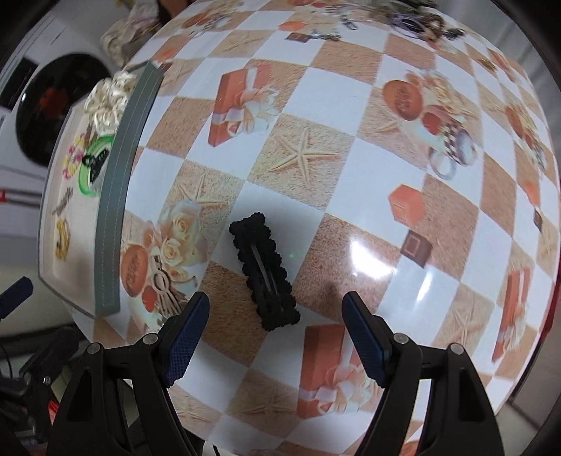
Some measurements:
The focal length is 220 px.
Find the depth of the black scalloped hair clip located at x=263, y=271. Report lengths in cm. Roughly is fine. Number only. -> 15
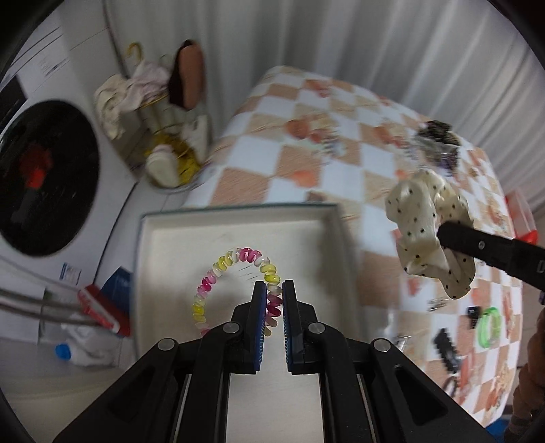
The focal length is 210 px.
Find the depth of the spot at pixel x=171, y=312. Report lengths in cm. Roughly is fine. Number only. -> 18
